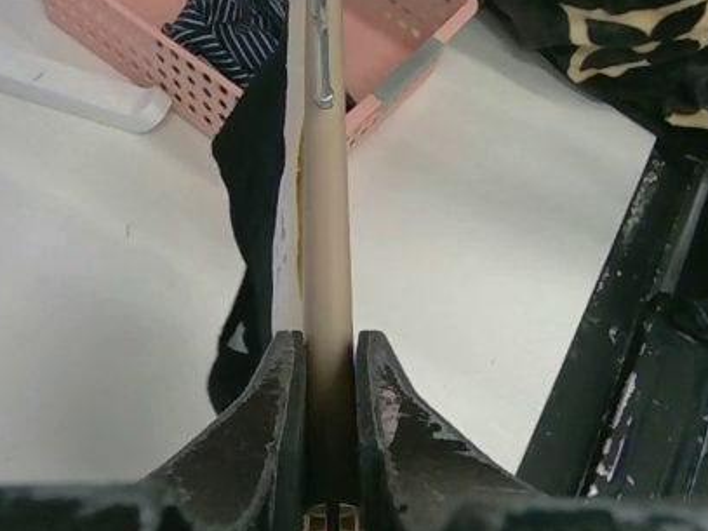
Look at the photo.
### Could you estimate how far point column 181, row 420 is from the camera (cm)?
46.3 cm.

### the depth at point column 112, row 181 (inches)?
21.1 in or so.

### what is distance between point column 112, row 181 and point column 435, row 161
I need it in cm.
Estimated: 24.8 cm.

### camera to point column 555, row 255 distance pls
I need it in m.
I'd estimate 0.578 m.

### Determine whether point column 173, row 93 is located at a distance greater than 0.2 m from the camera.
Yes

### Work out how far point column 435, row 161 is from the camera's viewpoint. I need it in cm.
Estimated at 60.0 cm.

